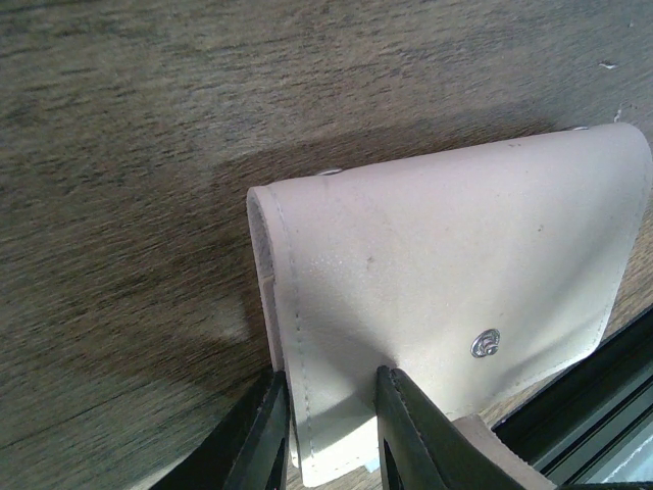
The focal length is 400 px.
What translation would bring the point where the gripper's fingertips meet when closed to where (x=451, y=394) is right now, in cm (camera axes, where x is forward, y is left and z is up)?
(1.0, -3.1, -0.4)

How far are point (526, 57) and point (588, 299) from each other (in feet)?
0.229

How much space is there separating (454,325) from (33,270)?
0.083 metres

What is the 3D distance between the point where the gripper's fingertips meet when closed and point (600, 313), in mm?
88

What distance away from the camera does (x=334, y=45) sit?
0.248ft

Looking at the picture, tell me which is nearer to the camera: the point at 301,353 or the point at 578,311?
the point at 301,353

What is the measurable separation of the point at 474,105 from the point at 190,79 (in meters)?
0.067

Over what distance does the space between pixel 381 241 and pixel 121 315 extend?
0.164ft

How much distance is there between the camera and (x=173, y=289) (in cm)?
7.6

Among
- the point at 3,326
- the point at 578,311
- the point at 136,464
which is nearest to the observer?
the point at 3,326

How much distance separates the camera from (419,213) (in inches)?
3.04

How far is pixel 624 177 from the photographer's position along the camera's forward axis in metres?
0.101

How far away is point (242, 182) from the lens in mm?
76

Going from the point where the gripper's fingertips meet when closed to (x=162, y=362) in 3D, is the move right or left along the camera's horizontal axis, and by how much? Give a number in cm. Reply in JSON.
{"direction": "left", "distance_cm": 3.5}

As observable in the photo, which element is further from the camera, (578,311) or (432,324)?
(578,311)

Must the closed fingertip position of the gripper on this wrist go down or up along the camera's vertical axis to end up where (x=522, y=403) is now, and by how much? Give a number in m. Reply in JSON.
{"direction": "down", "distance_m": 0.032}

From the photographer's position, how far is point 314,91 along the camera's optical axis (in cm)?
7.7

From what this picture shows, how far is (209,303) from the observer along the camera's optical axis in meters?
0.081

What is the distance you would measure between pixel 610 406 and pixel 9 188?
0.849 ft

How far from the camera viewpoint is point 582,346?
12.6 cm

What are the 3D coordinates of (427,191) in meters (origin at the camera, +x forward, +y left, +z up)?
(0.078, -0.019, 0.011)

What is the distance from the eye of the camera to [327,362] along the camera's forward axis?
0.080 metres

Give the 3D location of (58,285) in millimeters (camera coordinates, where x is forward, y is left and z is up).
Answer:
(67, 46, -6)

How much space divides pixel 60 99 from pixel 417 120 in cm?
6.8

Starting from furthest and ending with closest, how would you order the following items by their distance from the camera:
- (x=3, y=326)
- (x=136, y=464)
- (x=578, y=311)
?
(x=578, y=311) → (x=136, y=464) → (x=3, y=326)

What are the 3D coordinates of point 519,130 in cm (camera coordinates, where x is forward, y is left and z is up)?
(10.8, -5.1, 3.2)

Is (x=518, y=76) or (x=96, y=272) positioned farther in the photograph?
(x=518, y=76)
